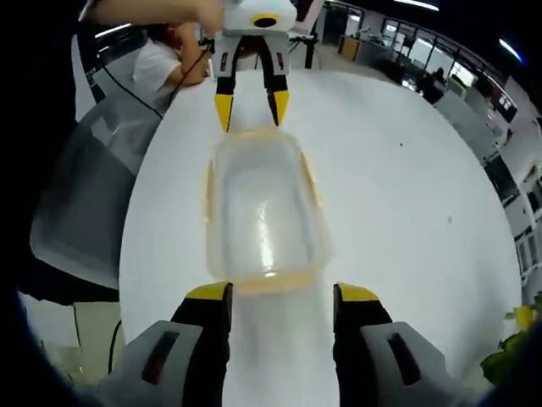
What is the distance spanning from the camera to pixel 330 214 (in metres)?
0.25

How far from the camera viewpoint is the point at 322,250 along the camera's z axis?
0.721ft

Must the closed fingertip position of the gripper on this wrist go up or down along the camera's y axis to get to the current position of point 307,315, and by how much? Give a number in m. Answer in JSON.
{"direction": "down", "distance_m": 0.071}

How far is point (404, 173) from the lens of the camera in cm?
29.4

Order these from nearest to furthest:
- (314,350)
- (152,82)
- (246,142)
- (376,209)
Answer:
(314,350) → (376,209) → (246,142) → (152,82)

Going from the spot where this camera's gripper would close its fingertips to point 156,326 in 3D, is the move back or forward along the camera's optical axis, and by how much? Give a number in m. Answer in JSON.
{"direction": "back", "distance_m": 0.078}

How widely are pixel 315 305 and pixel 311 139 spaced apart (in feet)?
0.93

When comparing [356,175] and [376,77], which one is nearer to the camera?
[356,175]

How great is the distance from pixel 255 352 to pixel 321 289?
11.1cm

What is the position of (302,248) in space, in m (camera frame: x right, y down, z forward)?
(0.032, 0.053, 0.221)

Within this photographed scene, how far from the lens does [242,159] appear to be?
0.961ft

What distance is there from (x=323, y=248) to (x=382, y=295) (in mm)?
108

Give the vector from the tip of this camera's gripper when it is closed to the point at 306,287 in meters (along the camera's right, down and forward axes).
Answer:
(0.023, 0.041, 0.069)

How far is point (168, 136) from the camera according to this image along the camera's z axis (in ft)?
1.10

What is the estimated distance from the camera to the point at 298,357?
6.01 inches

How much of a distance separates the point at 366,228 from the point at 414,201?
134 millimetres

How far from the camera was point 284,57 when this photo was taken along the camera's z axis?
169 mm

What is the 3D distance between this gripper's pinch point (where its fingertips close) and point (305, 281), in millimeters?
84

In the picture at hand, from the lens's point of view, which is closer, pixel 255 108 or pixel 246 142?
pixel 246 142

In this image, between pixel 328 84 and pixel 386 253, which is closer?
pixel 386 253

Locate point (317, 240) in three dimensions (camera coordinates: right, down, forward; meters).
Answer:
(0.052, 0.044, 0.226)

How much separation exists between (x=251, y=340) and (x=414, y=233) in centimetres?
28.6

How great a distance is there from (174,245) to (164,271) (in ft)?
0.13

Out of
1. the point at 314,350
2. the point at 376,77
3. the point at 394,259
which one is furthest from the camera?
the point at 376,77

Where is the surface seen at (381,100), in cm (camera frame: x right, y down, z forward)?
(36.7, -37.3, 47.2)

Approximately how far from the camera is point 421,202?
0.26 m

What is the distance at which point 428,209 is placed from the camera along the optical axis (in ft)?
0.83
